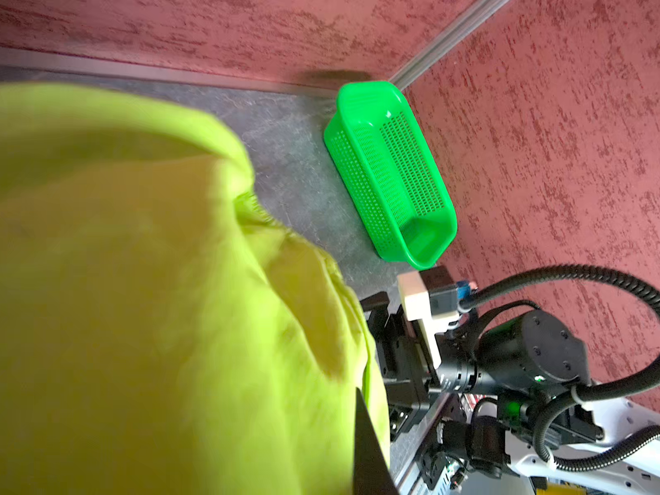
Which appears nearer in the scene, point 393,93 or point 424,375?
point 424,375

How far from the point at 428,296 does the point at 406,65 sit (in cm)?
69.8

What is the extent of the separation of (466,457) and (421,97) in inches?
30.79

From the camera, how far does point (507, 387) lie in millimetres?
272

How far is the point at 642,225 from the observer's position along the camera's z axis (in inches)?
21.12

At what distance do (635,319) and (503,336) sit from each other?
58.9cm

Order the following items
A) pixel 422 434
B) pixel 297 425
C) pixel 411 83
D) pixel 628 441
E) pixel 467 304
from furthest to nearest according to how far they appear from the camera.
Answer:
pixel 411 83 > pixel 422 434 > pixel 628 441 > pixel 467 304 > pixel 297 425

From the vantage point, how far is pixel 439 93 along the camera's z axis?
71.9cm

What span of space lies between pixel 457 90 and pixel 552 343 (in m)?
0.64

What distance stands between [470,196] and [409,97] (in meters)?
0.31

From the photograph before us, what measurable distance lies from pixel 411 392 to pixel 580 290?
2.100 ft

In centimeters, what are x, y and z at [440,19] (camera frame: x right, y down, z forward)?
(24.1, -46.5, 59.8)

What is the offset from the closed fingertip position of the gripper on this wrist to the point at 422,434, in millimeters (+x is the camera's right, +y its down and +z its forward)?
(192, 313, 482)

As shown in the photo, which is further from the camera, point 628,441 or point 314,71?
point 314,71

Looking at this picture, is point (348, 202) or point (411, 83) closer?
point (348, 202)

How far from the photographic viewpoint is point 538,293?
0.69 meters

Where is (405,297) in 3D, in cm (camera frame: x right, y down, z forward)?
(6.4, 3.9, 23.4)

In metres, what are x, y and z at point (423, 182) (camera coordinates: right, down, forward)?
(0.238, -0.154, 0.704)

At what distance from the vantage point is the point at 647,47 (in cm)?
47.7

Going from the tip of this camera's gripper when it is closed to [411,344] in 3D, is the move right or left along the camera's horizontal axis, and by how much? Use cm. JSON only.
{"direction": "right", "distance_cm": 8.2}

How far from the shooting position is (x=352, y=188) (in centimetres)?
57.8

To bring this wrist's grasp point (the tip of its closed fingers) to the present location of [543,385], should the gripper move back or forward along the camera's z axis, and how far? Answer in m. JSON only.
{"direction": "forward", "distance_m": 0.154}

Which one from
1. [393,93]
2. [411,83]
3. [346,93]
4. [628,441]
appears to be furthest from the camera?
[411,83]

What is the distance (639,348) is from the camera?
0.59 m

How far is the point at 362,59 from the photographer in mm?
614

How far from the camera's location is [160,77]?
40.7 centimetres

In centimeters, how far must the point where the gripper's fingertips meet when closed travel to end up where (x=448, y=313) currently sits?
17.7
